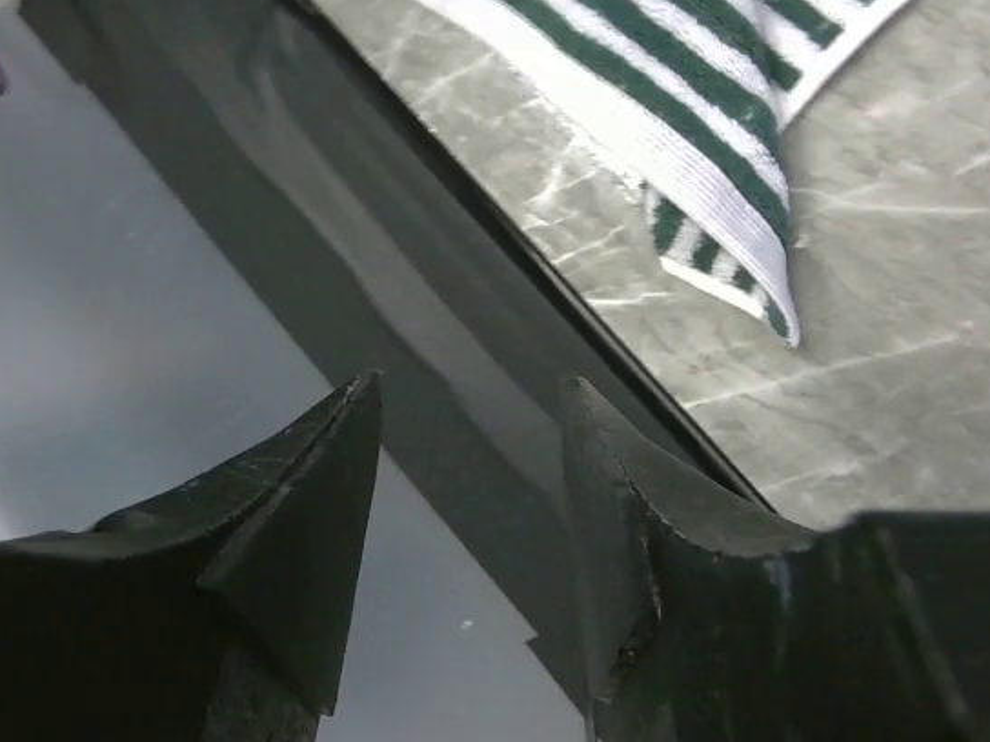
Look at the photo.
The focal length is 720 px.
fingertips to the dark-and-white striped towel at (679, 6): 146 mm.
